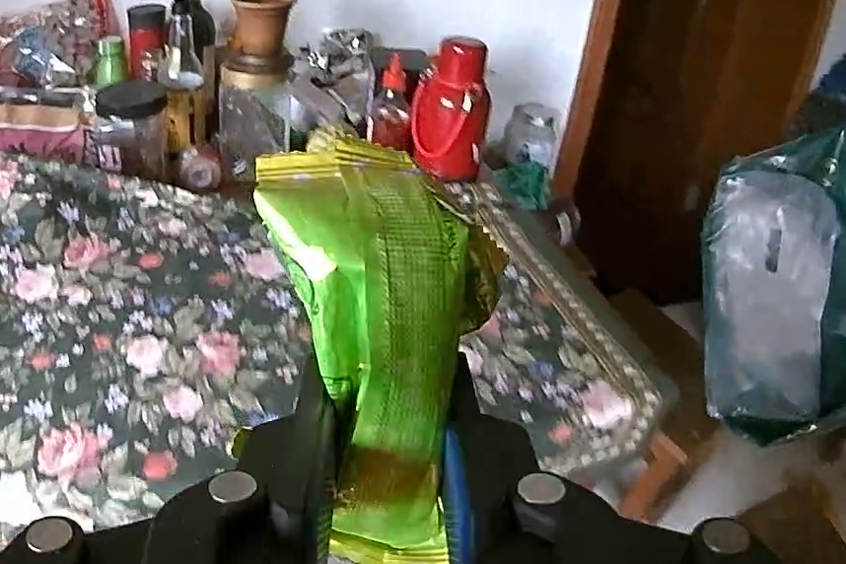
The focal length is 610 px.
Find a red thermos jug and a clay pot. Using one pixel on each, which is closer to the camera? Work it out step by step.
Red thermos jug: pixel (451, 103), depth ≈ 78.0 cm
Clay pot: pixel (259, 10), depth ≈ 69.5 cm
Comparison: 69.5 < 78.0
Closer: clay pot
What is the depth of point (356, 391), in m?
0.102
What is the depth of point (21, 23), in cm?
83.8
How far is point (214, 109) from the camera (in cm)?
82.8
